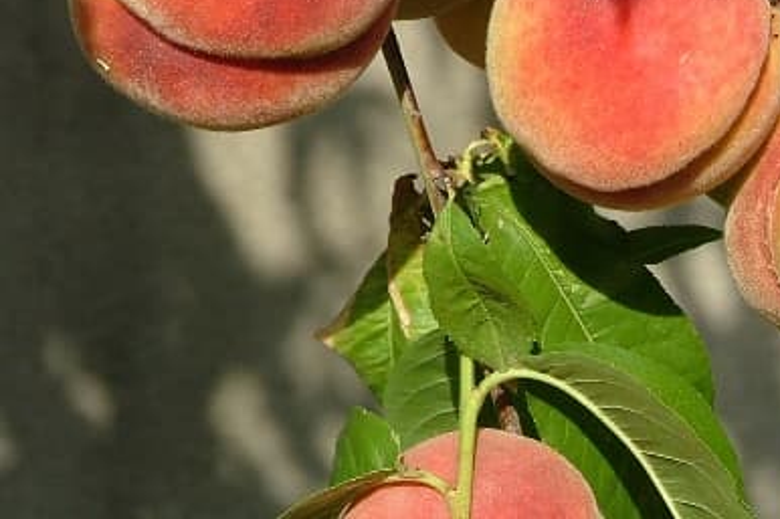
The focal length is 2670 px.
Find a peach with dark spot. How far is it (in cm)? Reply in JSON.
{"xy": [625, 41], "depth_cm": 57.7}
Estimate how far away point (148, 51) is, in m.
0.58
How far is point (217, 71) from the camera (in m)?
0.58
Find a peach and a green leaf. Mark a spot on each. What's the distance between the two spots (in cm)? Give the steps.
Peach: at (205, 73), depth ~ 58.4 cm
Green leaf: at (580, 271), depth ~ 64.5 cm
Gap across the image ~ 9.3 cm
Depth gap = 64.5 - 58.4 = 6.1 cm
Distance = sqrt(gap across the image**2 + depth gap**2) = sqrt(9.3**2 + 6.1**2) = 11.1 cm
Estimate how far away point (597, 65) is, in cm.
57.8
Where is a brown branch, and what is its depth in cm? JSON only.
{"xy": [415, 124], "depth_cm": 61.7}
